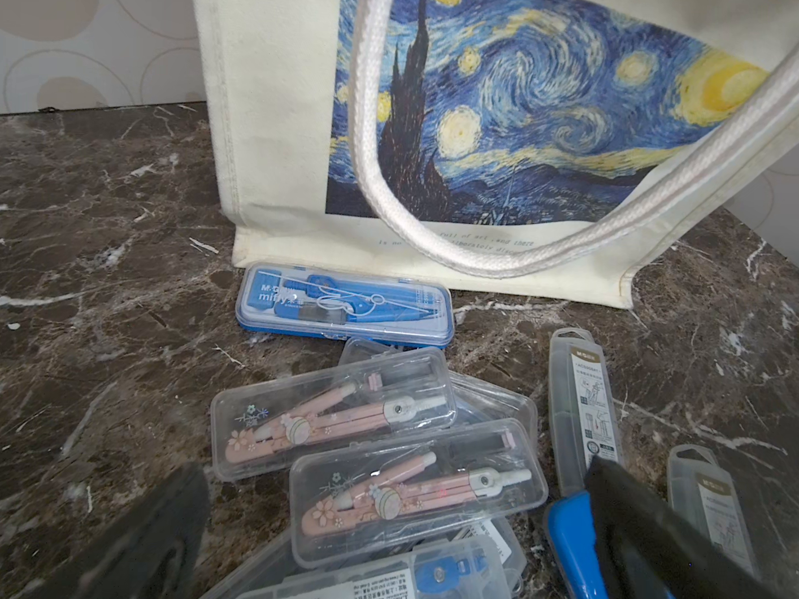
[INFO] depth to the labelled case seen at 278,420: 21.3 cm
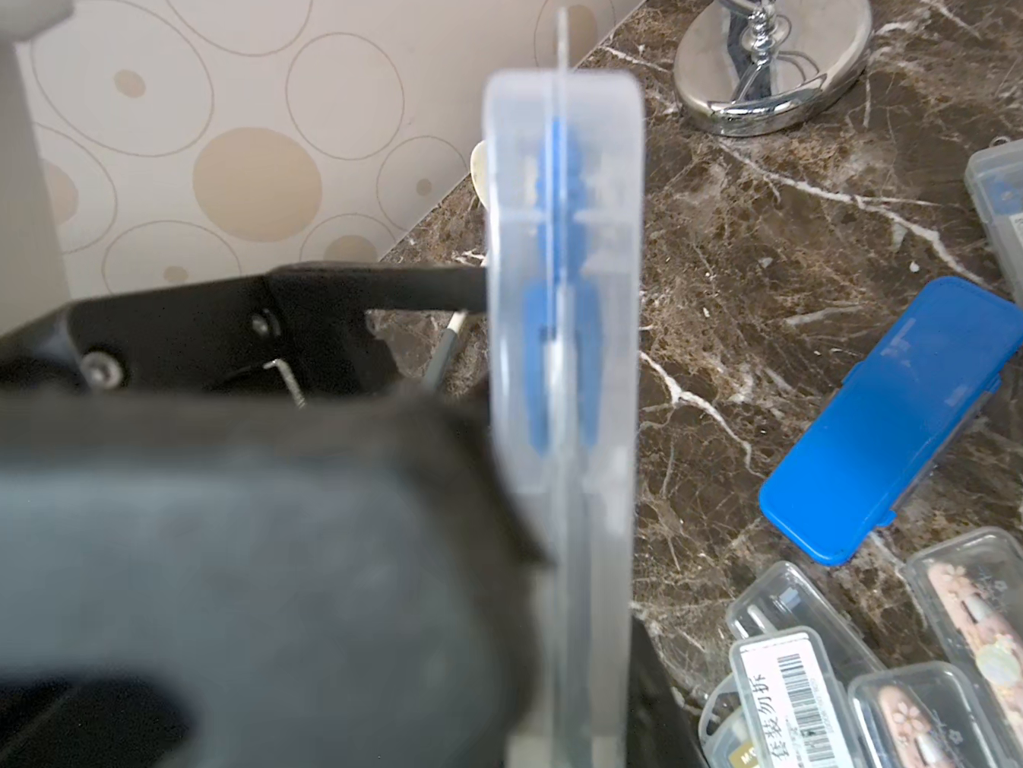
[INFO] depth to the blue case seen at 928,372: 26.3 cm
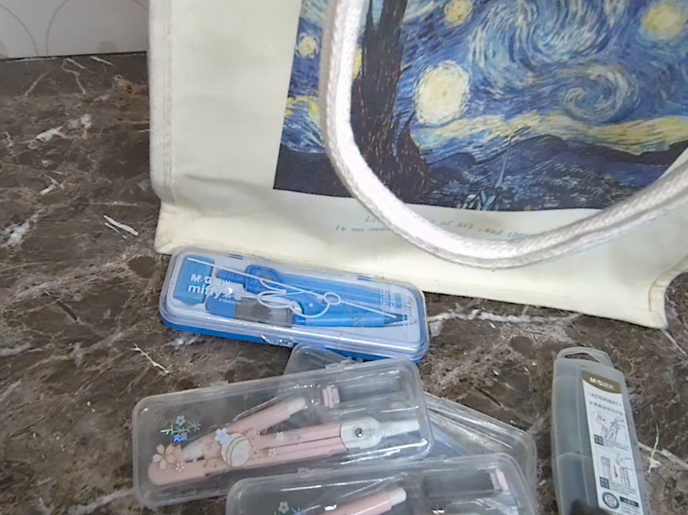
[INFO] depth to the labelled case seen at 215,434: 23.5 cm
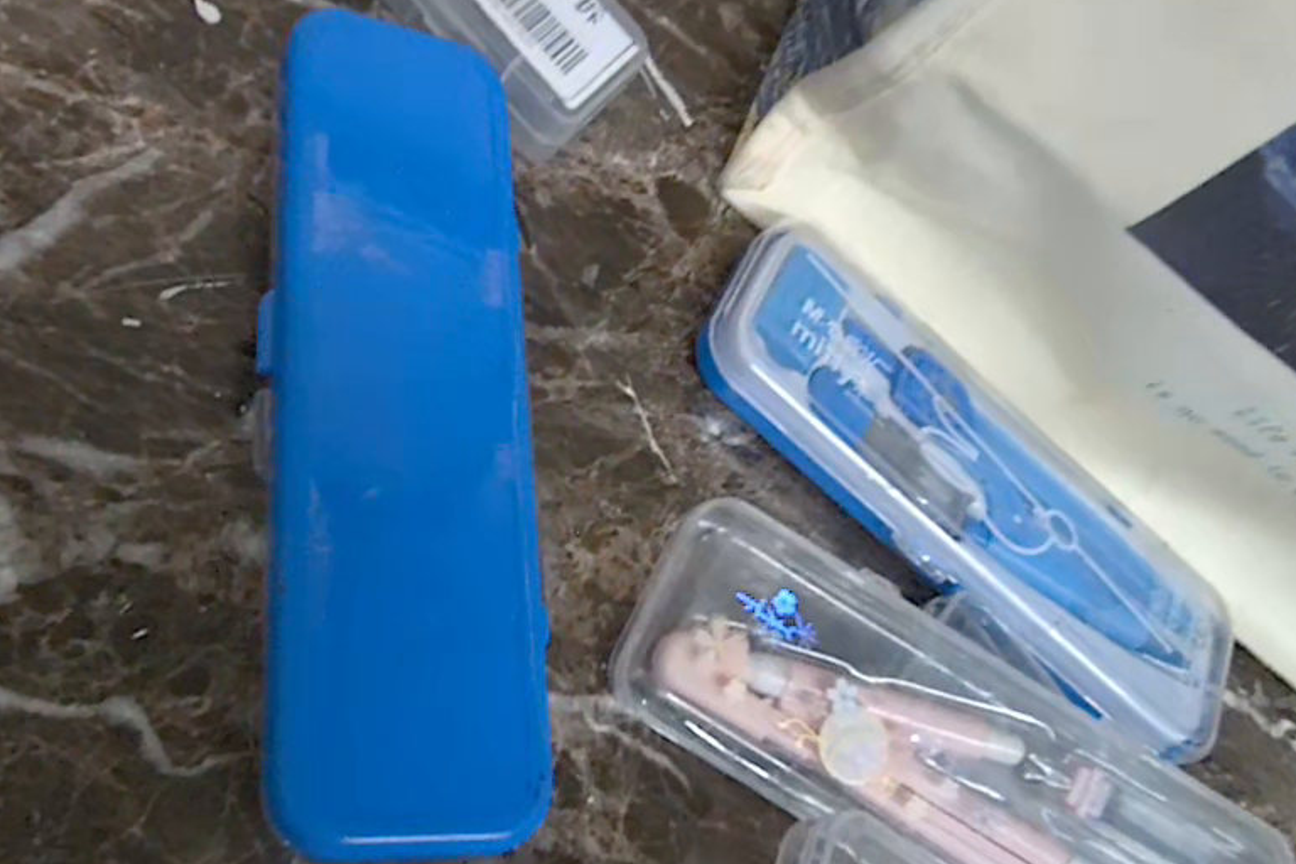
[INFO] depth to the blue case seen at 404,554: 20.4 cm
